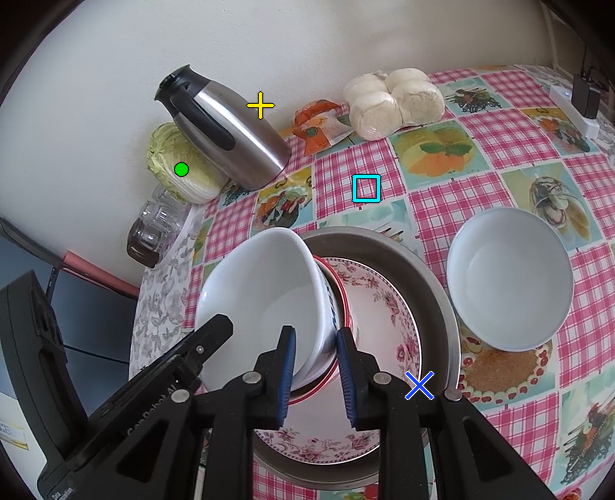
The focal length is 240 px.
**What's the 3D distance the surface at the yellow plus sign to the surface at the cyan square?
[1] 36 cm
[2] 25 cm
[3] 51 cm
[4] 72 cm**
[1] 36 cm

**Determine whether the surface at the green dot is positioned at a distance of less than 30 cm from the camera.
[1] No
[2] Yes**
[1] No

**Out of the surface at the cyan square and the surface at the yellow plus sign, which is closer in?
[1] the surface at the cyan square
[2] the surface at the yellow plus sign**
[1] the surface at the cyan square

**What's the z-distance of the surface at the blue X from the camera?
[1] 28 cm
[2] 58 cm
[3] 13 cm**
[3] 13 cm

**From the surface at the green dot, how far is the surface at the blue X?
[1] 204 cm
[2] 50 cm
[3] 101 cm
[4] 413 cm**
[2] 50 cm

